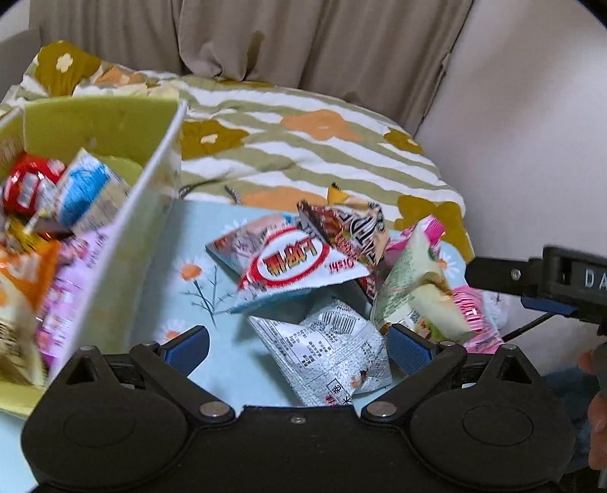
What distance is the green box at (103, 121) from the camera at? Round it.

0.24 meters

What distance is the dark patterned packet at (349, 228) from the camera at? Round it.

0.27 meters

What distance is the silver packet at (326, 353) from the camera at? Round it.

0.19 meters

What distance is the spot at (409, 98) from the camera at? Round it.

1.21 meters

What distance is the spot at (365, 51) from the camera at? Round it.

1.02 meters

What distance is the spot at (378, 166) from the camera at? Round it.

0.84 meters

